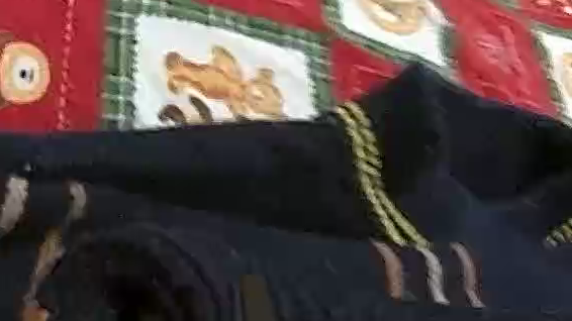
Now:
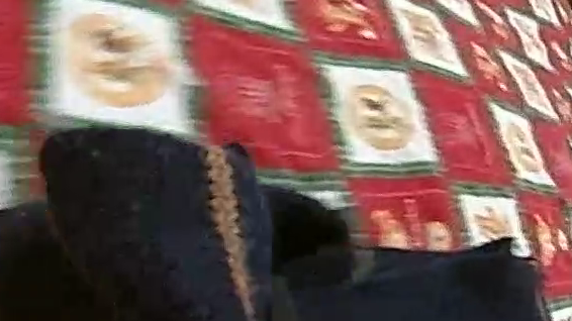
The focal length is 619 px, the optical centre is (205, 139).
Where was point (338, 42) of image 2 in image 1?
[546, 14]
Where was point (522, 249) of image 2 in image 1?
out of view
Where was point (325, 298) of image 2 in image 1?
[570, 218]
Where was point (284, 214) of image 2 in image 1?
[540, 134]
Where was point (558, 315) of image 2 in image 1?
out of view
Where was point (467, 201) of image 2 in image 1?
out of view
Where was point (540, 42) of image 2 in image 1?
out of view
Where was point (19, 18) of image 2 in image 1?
out of view
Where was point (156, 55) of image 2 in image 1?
out of view
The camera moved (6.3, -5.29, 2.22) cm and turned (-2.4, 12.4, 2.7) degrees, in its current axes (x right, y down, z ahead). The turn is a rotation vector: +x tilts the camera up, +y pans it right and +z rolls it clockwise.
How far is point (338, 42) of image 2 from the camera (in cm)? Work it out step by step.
Match in image 1: (546, 14)
Lens distortion: too large to triangulate
Estimated depth ≈ 41.9 cm
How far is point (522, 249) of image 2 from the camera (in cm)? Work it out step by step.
Match in image 1: out of view, so can't triangulate
Estimated depth ≈ 42.3 cm
